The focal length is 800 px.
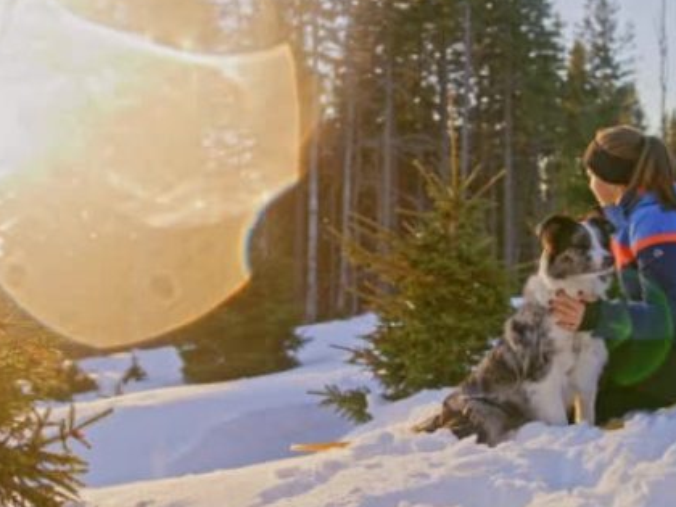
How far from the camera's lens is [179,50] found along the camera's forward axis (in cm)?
2628

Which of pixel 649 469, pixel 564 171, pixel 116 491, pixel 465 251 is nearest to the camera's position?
pixel 649 469

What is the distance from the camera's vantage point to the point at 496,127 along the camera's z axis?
36095 millimetres

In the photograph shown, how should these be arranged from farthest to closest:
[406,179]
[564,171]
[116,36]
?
[406,179] → [116,36] → [564,171]

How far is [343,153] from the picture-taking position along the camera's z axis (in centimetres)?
3441

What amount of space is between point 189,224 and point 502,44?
17.9m

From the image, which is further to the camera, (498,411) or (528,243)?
(528,243)

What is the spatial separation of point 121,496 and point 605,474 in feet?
10.3

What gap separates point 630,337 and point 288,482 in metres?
2.06

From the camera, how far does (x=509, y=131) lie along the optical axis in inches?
1369

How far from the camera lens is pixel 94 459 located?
8.60 meters

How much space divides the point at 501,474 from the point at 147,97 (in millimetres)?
21884

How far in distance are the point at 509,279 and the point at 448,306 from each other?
763 millimetres

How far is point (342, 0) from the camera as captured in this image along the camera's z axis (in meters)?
28.3

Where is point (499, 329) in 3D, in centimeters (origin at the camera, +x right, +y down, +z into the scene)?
(165, 77, 803)

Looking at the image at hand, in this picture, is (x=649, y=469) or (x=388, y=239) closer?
(x=649, y=469)

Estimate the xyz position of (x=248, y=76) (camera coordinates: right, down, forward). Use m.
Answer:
(-3.05, -6.12, 28.20)

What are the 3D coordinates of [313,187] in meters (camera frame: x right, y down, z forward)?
(-0.80, -2.19, 26.86)

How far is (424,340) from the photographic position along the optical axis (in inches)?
315

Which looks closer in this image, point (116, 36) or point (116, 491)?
point (116, 491)

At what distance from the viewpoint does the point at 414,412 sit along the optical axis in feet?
21.2

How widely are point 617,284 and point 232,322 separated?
11372 mm

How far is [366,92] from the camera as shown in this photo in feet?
102
